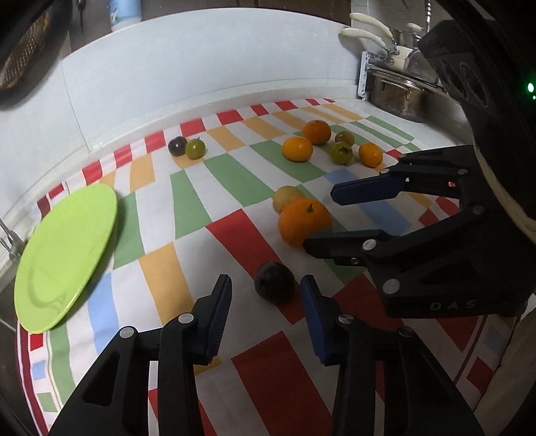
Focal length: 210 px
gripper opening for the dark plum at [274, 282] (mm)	28
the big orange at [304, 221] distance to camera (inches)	5
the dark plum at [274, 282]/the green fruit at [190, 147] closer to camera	dark plum
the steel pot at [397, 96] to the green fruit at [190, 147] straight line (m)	0.54
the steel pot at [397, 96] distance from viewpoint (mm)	384
